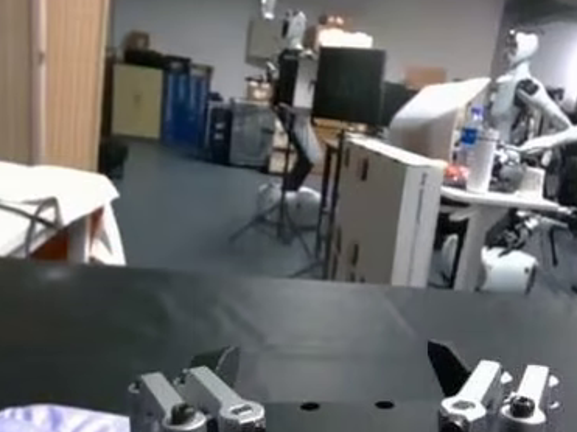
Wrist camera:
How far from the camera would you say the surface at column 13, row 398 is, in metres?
Roughly 0.38 meters.

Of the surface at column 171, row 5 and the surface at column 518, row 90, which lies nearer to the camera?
The surface at column 518, row 90.

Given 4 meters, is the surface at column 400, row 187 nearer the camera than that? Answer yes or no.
Yes.

